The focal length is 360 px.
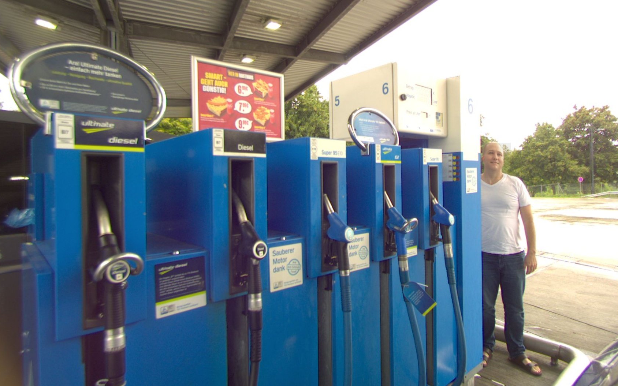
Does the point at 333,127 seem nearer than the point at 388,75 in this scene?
Yes

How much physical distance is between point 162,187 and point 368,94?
4.28 ft

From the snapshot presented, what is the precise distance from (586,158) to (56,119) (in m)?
63.7

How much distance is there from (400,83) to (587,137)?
194ft

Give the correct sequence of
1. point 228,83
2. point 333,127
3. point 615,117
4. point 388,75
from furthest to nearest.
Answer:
point 615,117
point 388,75
point 333,127
point 228,83

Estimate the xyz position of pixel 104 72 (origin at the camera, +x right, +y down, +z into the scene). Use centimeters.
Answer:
(-58, -33, 102)

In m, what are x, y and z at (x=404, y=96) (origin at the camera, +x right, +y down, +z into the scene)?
(0.47, -0.46, 1.77)

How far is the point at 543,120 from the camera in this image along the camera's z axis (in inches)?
1977

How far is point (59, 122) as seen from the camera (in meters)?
2.06

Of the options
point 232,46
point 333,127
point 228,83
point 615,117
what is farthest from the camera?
point 615,117

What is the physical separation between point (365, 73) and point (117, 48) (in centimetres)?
131

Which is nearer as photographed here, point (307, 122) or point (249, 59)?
point (249, 59)

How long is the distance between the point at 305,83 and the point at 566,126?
200 ft

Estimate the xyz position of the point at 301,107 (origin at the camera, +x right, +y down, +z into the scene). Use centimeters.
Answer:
(-3, -36, 158)

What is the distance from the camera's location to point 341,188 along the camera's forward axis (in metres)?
1.99

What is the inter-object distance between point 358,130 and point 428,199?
0.98 meters

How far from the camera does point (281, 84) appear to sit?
1.49m

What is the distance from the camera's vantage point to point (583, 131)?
1911 inches

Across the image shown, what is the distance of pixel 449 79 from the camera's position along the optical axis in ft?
6.98

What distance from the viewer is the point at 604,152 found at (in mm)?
47206

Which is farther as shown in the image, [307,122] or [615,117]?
[615,117]

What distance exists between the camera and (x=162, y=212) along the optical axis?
230 cm

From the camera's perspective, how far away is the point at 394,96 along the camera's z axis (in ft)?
6.04
